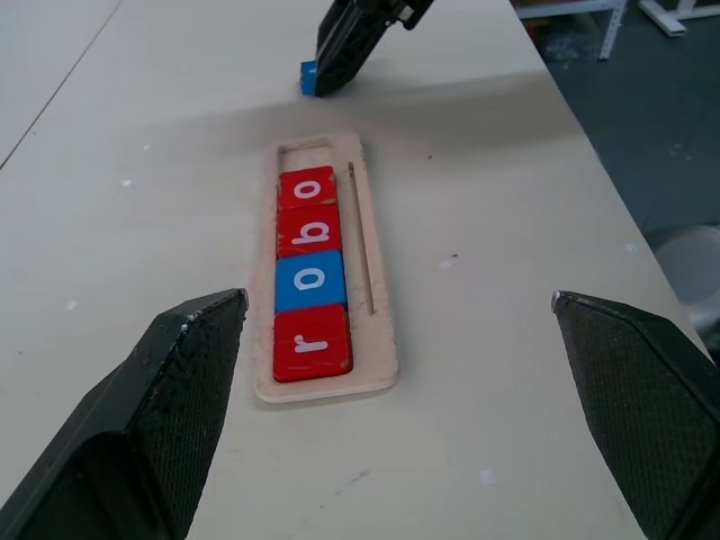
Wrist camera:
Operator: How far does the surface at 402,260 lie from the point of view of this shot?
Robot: ~213 mm
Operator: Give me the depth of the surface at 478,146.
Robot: ~261 mm
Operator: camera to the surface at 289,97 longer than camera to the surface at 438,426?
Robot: yes
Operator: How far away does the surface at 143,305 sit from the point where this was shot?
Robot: ~208 mm
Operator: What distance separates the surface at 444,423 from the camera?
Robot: ~163 mm
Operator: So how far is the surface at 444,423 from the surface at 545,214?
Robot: ~122 mm
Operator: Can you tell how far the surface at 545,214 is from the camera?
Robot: ~224 mm
